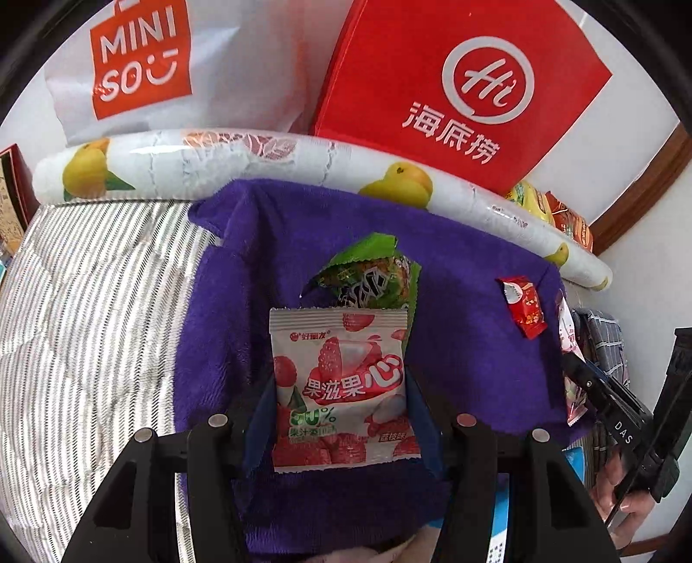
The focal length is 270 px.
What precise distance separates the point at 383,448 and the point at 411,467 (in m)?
0.063

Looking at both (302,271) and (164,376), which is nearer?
(164,376)

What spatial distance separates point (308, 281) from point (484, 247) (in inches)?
6.79

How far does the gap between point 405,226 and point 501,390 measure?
160 millimetres

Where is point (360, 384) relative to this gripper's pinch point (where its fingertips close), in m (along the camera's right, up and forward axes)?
(0.008, 0.001, -0.026)

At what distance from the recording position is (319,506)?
99 millimetres

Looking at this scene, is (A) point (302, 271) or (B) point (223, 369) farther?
(A) point (302, 271)

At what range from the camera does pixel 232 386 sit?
0.350 feet

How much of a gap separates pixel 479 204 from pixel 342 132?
13.2cm

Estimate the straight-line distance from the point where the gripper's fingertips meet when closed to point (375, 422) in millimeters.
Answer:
37

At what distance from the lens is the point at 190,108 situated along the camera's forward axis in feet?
0.400

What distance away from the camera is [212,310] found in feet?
0.373

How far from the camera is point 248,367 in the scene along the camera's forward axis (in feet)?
0.397

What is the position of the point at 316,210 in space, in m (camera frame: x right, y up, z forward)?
(-0.017, 0.062, 0.174)

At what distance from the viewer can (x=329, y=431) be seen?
96mm

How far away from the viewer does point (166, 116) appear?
0.119m

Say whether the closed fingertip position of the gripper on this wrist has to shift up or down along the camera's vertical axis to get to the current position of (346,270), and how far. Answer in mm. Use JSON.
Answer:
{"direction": "up", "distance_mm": 51}

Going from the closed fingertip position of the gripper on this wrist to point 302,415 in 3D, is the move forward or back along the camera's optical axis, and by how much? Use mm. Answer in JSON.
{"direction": "back", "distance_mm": 32}

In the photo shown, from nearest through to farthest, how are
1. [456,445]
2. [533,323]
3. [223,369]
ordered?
[456,445]
[223,369]
[533,323]

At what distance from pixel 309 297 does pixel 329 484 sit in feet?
0.366

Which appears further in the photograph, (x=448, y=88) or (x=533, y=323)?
(x=533, y=323)

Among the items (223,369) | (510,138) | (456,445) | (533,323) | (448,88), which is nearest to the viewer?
(456,445)

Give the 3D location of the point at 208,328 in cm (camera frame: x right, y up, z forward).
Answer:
(-6.1, -1.3, 11.0)

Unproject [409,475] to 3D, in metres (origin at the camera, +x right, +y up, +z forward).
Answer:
(0.041, -0.105, 0.132)

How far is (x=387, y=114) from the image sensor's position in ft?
0.570

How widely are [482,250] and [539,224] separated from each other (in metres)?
0.095

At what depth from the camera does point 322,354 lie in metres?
0.109
